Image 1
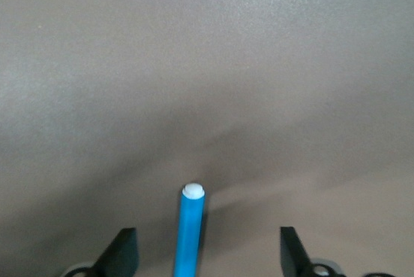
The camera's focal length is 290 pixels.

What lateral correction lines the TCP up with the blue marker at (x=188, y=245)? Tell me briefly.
Best guess: 0.7 inches to the left.

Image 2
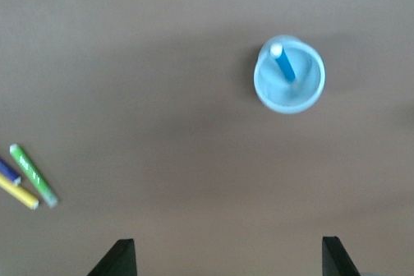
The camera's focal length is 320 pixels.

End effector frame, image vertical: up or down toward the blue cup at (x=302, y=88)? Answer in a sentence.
Camera frame says up.

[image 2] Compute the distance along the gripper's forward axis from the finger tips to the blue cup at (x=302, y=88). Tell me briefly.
Looks like 12.4 inches.

